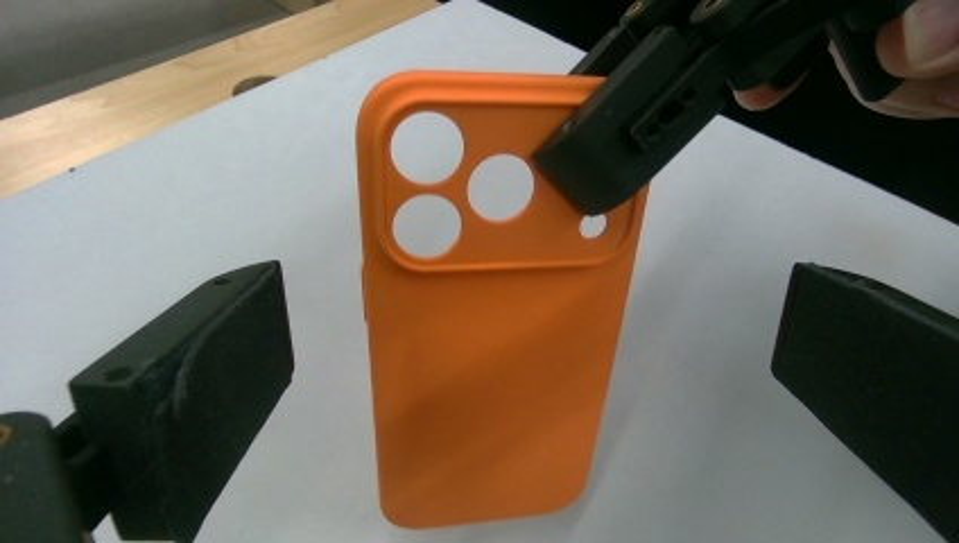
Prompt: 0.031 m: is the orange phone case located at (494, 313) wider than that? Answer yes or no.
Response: yes

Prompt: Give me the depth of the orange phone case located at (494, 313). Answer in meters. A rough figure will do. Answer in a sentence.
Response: The camera sees the orange phone case located at (494, 313) at a depth of 0.13 m.

